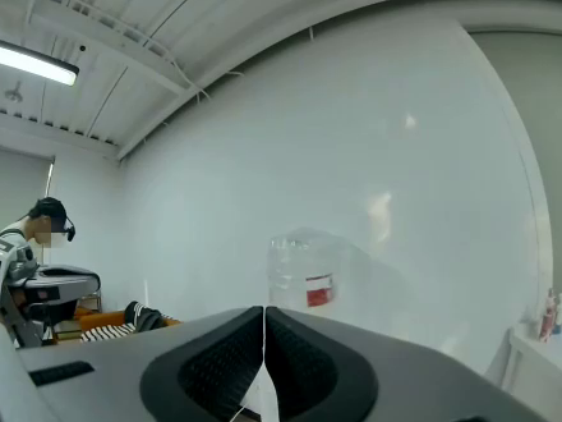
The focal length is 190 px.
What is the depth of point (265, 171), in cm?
113.6
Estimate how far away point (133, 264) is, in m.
1.999
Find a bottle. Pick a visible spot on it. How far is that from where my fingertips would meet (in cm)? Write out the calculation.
Where the fingertips would meet: pixel (254, 307), depth ≈ 10.7 cm
Bottle: pixel (304, 266), depth ≈ 62.1 cm
Forward = object depth − fingertip depth = 62.1 − 10.7 = 51.4 cm
Right of the fingertips ≈ 13.2 cm
Down from the fingertips ≈ 11.1 cm
Straight-line distance = √(forward² + right² + down²) = √(51.4² + 13.2² + 11.1²) = 54.2 cm
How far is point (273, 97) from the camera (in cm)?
116.3
